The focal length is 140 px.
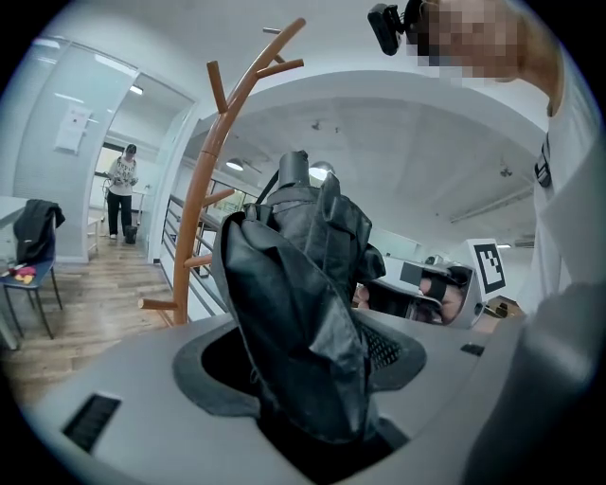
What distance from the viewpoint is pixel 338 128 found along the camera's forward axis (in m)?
2.591

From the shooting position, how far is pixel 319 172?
2.516 metres

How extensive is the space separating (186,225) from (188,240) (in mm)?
27

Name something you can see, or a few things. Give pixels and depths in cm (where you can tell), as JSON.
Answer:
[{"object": "coat rack", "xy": [199, 206], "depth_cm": 22.2}, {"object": "umbrella", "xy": [303, 304]}]

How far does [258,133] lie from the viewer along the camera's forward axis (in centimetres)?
338.4

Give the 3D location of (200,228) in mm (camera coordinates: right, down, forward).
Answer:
(-4226, -546, 5241)

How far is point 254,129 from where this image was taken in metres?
3.233

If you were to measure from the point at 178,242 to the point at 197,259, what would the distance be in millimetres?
53

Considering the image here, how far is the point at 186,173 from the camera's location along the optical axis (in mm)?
3726

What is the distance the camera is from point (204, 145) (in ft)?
0.627

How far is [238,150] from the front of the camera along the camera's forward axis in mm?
4083

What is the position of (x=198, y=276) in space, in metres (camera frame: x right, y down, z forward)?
(-1.004, 0.334, 1.199)

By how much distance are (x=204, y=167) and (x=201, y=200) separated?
0.058 m

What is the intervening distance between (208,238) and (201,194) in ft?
21.835

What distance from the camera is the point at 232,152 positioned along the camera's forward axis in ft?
13.413
